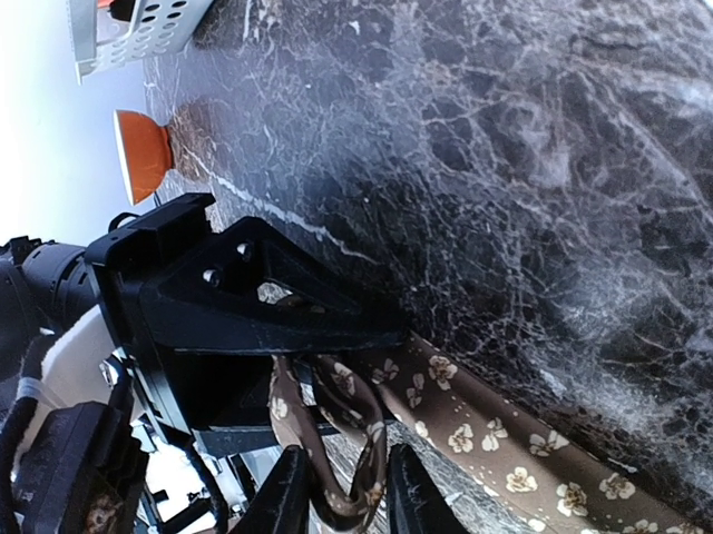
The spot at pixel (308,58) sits 13 cm from the camera.
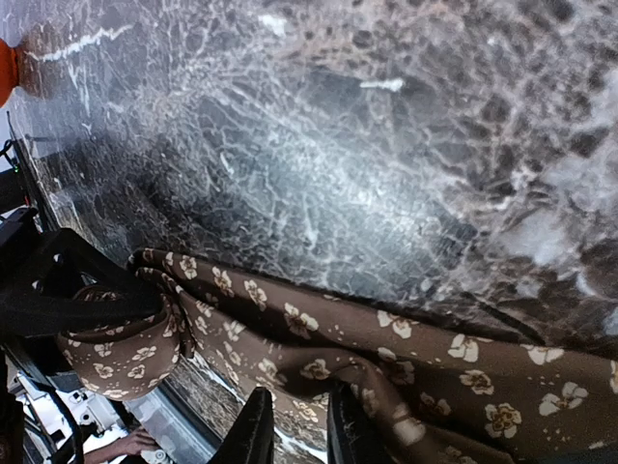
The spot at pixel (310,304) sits 9 cm from the camera.
